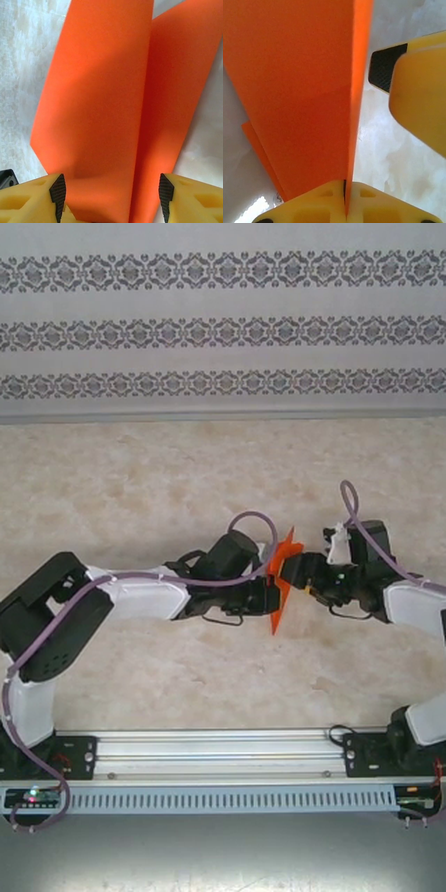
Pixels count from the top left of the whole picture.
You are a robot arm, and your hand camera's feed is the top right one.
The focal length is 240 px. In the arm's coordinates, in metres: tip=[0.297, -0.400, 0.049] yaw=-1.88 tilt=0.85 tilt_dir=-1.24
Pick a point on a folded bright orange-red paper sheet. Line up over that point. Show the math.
Folded bright orange-red paper sheet: pixel (294, 69)
Going straight down, the gripper lands at: (314, 181)
Error right in the image ≈ -0.012 m
Error up in the image ≈ 0.050 m
Image right, in the arm's axes = (cos(yaw), sin(yaw)) = (cos(-1.88), sin(-1.88)) = (-0.304, -0.953)
Image up, in the arm's axes = (-sin(yaw), cos(yaw)) = (0.953, -0.304)
Move = error right × image right + error up × image up = -0.012 × (-0.304, -0.953) + 0.050 × (0.953, -0.304) = (0.051, -0.004) m
Target = tip + move = (0.297, -0.400) + (0.051, -0.004) = (0.348, -0.404) m
Distance to move = √(0.051² + (-0.004)²) = 0.051 m
Already lined up (within 0.02 m)? 0.051 ≥ 0.02, so no
